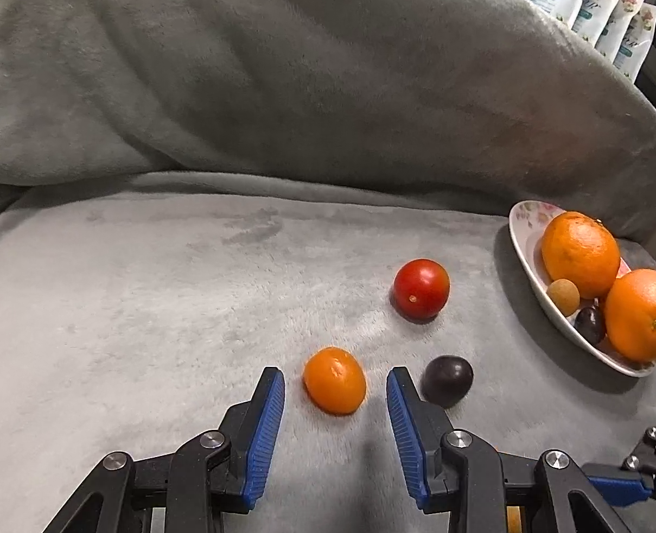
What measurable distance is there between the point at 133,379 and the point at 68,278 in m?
0.080

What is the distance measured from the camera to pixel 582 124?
210 millimetres

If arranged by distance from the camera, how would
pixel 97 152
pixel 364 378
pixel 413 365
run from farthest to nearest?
1. pixel 97 152
2. pixel 413 365
3. pixel 364 378

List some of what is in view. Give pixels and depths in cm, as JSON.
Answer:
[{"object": "red tomato", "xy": [420, 289], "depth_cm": 16.5}, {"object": "small orange fruit", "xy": [335, 379], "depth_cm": 12.7}, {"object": "dark plum", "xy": [447, 379], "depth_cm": 13.7}, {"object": "bulky hump", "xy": [288, 65], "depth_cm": 16.8}, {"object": "grey blanket", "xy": [126, 283], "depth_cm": 15.6}]

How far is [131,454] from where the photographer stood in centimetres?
10.1

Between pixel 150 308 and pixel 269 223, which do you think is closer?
pixel 150 308

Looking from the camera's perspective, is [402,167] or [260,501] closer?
[260,501]

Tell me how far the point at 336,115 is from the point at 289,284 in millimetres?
111

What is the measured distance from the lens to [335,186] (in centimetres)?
24.6

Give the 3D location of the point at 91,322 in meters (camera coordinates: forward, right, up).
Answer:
(0.135, -0.119, -0.026)

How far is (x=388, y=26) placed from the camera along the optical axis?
15.3 centimetres

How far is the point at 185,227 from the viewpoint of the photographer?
192 mm

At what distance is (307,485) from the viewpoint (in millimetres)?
109

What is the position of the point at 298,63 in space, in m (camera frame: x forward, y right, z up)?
(0.167, -0.018, 0.118)

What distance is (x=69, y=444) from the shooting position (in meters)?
0.093

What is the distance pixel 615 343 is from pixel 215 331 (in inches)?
9.68

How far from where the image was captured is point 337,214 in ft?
0.750
